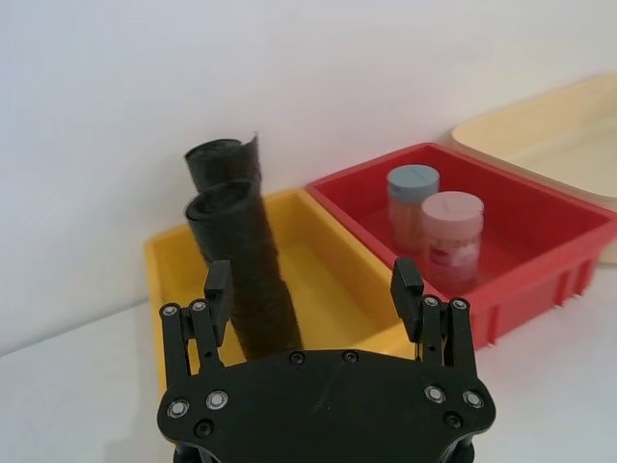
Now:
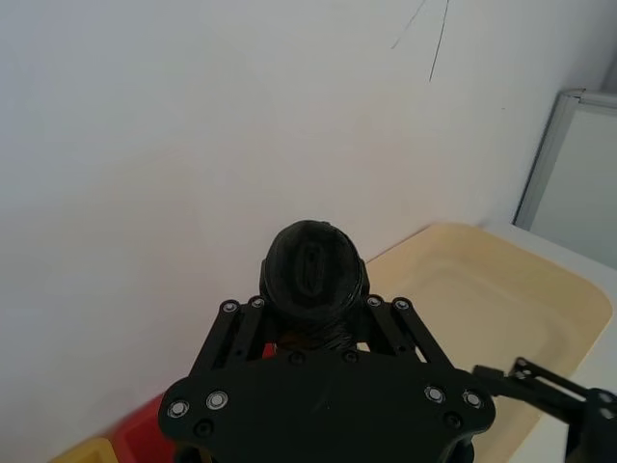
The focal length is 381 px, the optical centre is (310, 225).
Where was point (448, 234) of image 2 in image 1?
[587, 93]
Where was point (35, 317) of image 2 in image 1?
[263, 73]
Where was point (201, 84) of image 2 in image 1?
out of view
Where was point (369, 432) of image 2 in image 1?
on the gripper
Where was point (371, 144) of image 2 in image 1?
out of view
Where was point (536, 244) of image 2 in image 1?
out of view
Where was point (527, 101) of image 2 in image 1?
out of view
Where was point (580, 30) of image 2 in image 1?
out of view
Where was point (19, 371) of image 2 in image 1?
[253, 113]
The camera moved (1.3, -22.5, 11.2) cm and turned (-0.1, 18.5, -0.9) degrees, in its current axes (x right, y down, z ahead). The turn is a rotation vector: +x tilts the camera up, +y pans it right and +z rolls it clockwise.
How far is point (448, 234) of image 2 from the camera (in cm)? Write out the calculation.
Match in image 1: (587, 93)
Lens distortion: small
Corrected for the turn = (587, 93) rotated by (0.1, -18.5, 0.9) degrees = (432, 115)
Disparity in y = 115 - 234 = -119 px
Pixels from centre = 115 - 225 = -110 px
Depth = (focal length * move down - pixels from centre * move ahead) / disparity = (381 * (-22.5) - (-110) * 11.2) / (-119) = (-8572.5 - (-1232)) / (-119) = -7340.5 / (-119) = 61.7 cm
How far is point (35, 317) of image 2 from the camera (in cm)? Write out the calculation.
Match in image 1: (263, 73)
Lens distortion: small
Corrected for the turn = (263, 73) rotated by (0.1, -18.5, 0.9) degrees = (131, 55)
Disparity in y = 55 - 317 = -262 px
Pixels from centre = 55 - 225 = -170 px
Depth = (focal length * move down - pixels from centre * move ahead) / disparity = (381 * (-22.5) - (-170) * 11.2) / (-262) = (-8572.5 - (-1904)) / (-262) = -6668.5 / (-262) = 25.5 cm
